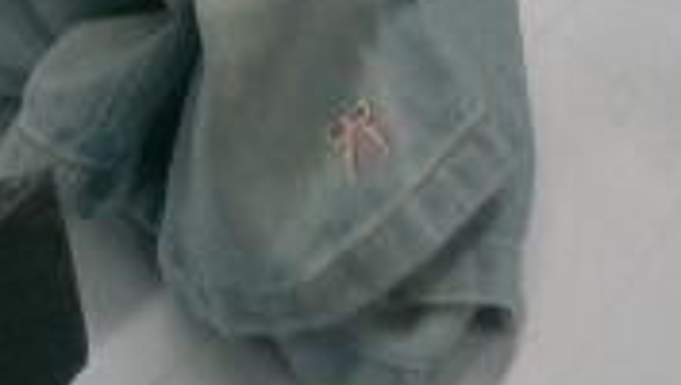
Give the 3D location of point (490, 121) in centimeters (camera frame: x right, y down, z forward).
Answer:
(4.1, -1.9, 22.7)

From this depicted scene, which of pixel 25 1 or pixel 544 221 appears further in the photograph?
pixel 544 221

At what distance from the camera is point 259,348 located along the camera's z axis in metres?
0.249

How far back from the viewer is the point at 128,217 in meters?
0.270

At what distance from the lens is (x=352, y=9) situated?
19.6cm

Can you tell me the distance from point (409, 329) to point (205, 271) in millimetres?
59

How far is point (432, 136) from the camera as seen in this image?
0.734 ft

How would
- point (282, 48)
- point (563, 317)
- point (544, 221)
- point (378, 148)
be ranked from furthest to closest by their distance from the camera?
point (544, 221) → point (563, 317) → point (378, 148) → point (282, 48)

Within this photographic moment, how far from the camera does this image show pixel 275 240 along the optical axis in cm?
19.1

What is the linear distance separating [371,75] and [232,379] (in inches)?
3.75

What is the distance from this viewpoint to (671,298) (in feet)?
0.945

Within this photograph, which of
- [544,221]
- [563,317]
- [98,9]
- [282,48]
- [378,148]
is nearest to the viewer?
[282,48]

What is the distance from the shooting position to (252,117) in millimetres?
176

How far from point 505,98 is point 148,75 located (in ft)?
0.339

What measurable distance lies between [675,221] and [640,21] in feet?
0.390

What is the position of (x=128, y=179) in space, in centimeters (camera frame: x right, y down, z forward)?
(-5.5, -0.3, 23.1)

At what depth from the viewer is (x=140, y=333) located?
0.808 feet

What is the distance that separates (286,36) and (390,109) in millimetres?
54

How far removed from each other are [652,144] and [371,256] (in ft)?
0.594

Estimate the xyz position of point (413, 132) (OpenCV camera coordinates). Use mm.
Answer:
(20, -15, 223)

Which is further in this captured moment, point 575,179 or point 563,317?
point 575,179

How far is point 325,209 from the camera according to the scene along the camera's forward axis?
0.199m

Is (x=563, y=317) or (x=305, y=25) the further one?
(x=563, y=317)
